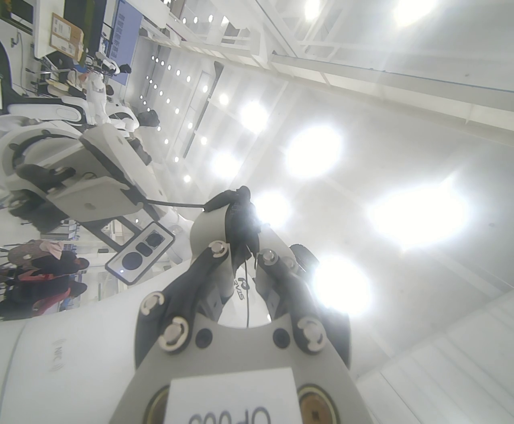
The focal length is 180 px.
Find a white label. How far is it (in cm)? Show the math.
Pixel: (263, 396)
Opposite edges: (168, 395), (296, 395)
Size in the image = 296 - 168 = 128 px
Real size ≈ 3.6 cm
Depth = focal length · real size / size in the image = 180 · 3.6 / 128 = 5.1 cm
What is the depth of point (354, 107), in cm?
344.6
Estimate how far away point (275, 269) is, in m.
0.086
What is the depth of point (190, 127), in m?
6.119
